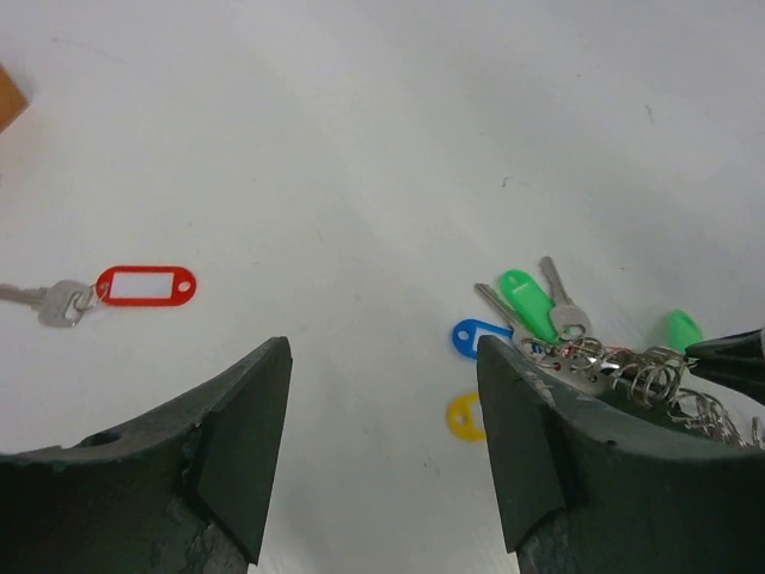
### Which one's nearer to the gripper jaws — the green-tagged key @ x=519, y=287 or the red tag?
the green-tagged key

